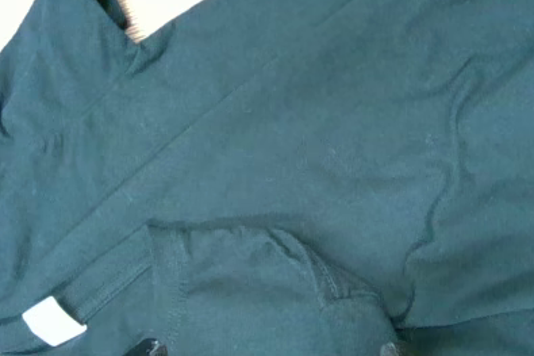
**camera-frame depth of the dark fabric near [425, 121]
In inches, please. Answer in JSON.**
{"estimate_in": 11.3}

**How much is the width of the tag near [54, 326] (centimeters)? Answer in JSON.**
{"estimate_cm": 3.7}

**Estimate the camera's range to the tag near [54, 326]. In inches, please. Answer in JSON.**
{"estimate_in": 12.5}

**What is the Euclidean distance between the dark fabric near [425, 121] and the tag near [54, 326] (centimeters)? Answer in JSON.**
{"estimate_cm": 29.8}

